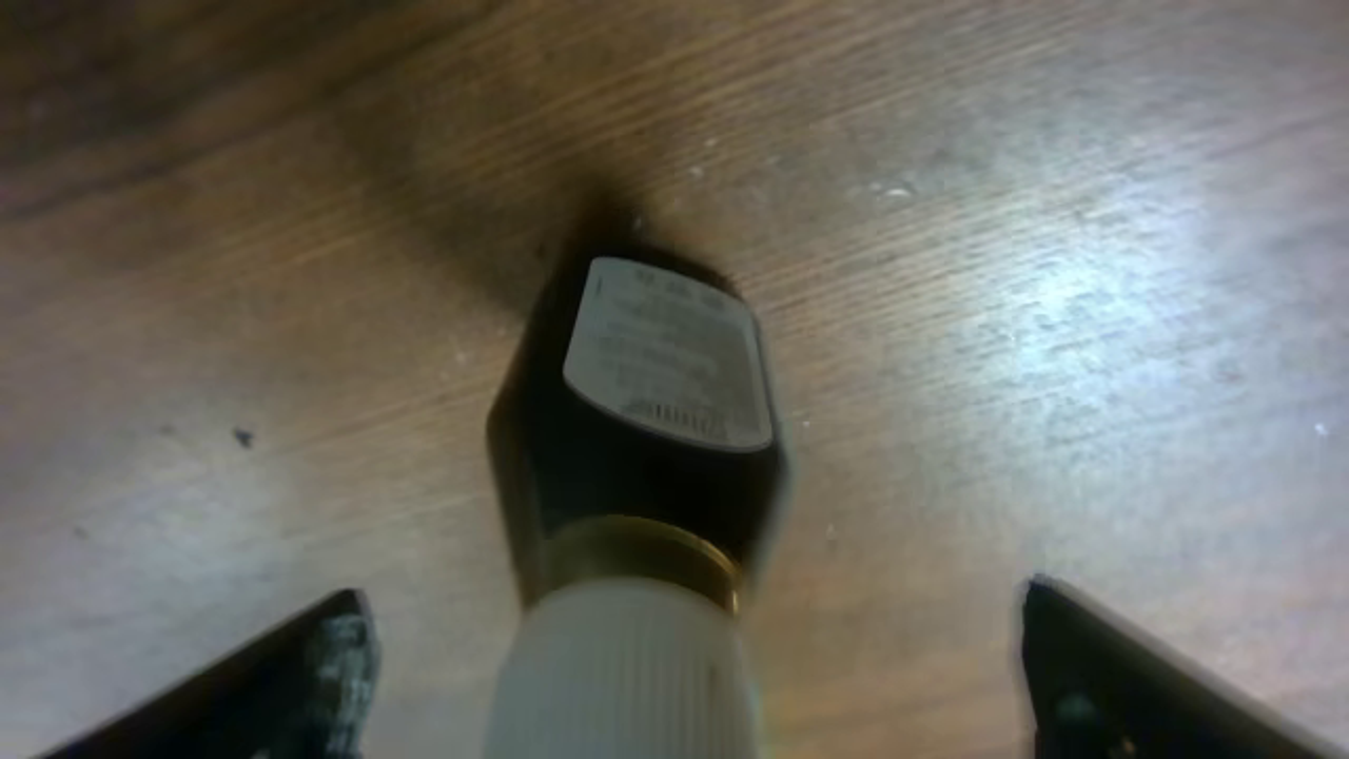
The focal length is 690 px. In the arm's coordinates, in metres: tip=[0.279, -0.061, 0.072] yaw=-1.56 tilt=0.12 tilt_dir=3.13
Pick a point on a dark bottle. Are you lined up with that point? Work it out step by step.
Dark bottle: pixel (635, 433)
Where the gripper would land: (671, 342)
Error right in the image ≈ -0.005 m
Error up in the image ≈ 0.022 m (as if seen from straight overhead; perspective puts the point's pixel below the landing spot)
Image right, in the arm's axes = (cos(yaw), sin(yaw)) = (cos(-1.56), sin(-1.56)) = (0.011, -1.000)
Image up, in the arm's axes = (-sin(yaw), cos(yaw)) = (1.000, 0.011)
Move = error right · image right + error up · image up = -0.005 · (0.011, -1.000) + 0.022 · (1.000, 0.011) = (0.022, 0.005) m
New position = tip + move = (0.279, -0.061) + (0.022, 0.005) = (0.301, -0.056) m
Length of the move = √(0.022² + 0.005²) = 0.023 m
Lined up (within 0.02 m)? 0.023 ≥ 0.02, so no
